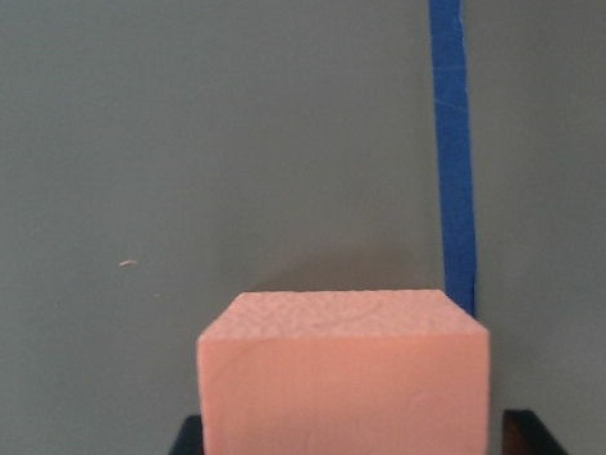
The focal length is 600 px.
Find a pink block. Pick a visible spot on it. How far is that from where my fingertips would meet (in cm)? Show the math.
Where the fingertips would meet: at (356, 437), depth ≈ 16.0 cm
Pink block: at (345, 399), depth ≈ 11.3 cm
Ahead = object depth − fingertip depth = 11.3 − 16.0 = -4.7 cm
Right of the fingertips ≈ -0.6 cm
Down from the fingertips ≈ -2.4 cm
Distance = √(ahead² + right² + down²) = √((-4.7)² + (-0.6)² + (-2.4)²) = 5.3 cm
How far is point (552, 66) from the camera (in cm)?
17.2
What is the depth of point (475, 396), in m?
0.114
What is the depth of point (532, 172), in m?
0.173
